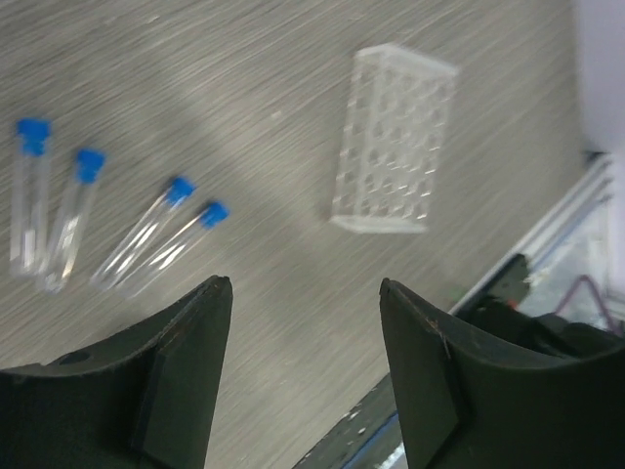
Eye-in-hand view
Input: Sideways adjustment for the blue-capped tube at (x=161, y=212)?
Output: Left 9 cm.
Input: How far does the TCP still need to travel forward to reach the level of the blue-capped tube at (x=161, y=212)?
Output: 9 cm.
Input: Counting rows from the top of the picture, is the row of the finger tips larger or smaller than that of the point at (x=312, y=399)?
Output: Smaller.
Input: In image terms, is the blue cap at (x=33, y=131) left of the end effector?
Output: Yes.
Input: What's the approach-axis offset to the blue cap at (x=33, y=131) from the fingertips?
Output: 8 cm.
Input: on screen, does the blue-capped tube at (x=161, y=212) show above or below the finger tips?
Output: Above.
